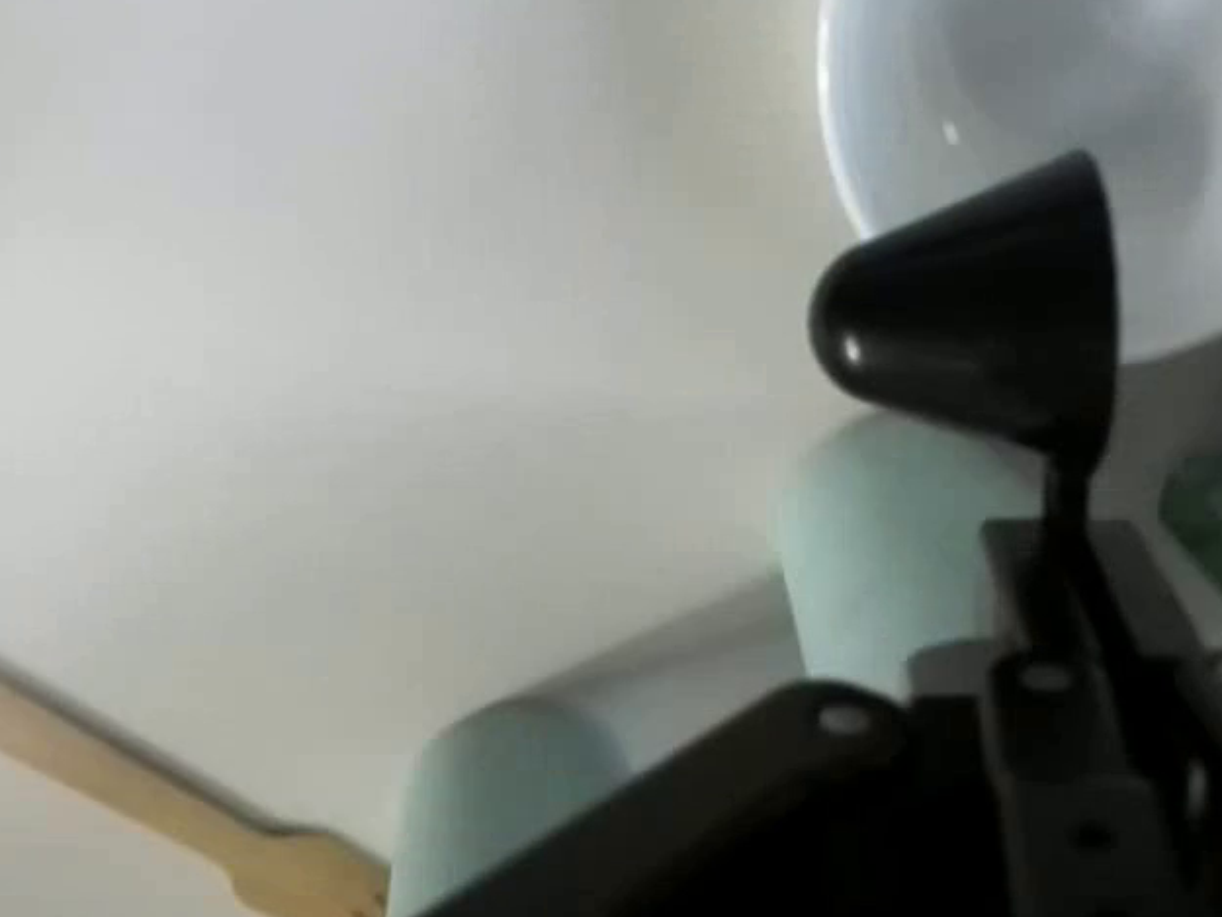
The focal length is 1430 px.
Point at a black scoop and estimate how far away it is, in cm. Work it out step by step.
Position in the image: (984, 307)
Edges: (933, 421), (1095, 165)
Apparent size = sqrt((1095 - 933)**2 + (421 - 165)**2) = 303 px
Actual size ~ 3.4 cm
Depth = focal length * actual size / apparent size = 1430 * 3.4 / 303 = 16.0 cm
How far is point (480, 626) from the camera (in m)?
0.332
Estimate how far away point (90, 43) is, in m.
0.241
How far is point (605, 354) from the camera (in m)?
0.303
